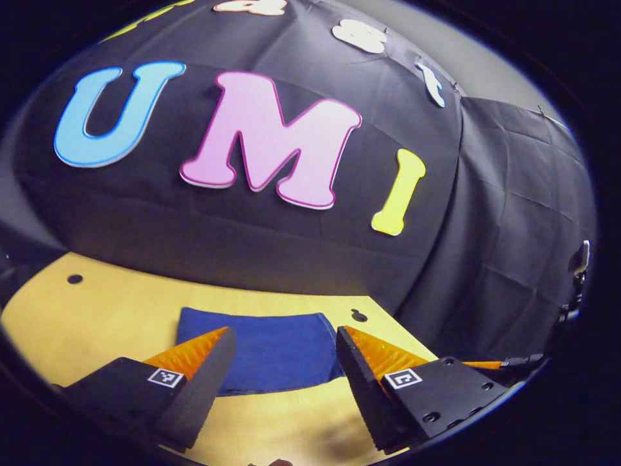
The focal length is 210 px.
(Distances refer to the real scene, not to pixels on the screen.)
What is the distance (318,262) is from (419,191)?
35.6cm

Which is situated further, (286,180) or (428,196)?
(428,196)

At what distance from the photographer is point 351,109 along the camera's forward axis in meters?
0.351

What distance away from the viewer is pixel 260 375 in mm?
255

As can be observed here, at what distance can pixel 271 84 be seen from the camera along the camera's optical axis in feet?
0.917

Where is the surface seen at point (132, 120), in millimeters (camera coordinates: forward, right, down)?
(209, -306, -236)

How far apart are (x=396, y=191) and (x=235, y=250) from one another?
1.356 feet

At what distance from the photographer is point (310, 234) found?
44.6cm

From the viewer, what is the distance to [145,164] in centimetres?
26.1

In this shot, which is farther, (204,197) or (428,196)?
(428,196)

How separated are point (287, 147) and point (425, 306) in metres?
0.784

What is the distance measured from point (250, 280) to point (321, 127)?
1.343 ft

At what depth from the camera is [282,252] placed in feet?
1.468

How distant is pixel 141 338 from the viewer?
217 mm

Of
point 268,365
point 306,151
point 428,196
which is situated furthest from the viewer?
point 428,196

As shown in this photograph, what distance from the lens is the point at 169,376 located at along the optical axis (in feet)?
0.162

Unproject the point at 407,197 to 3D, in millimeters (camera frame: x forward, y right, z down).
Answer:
(502, 261, -108)
